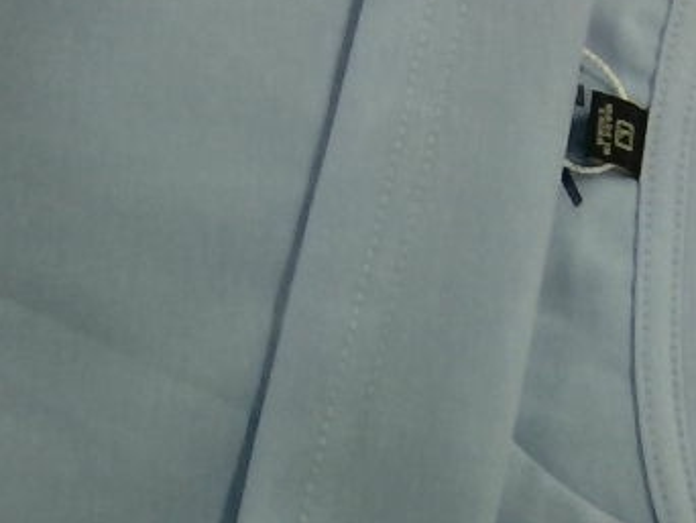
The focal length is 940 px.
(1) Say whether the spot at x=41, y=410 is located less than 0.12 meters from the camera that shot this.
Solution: nope
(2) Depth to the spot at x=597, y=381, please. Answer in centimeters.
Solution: 18.6 centimeters
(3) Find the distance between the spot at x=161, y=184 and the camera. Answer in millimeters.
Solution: 174 millimeters
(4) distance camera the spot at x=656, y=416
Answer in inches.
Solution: 7.3 inches
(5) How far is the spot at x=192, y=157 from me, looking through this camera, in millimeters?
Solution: 175 millimeters
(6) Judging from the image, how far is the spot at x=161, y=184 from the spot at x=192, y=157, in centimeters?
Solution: 0.8 centimeters
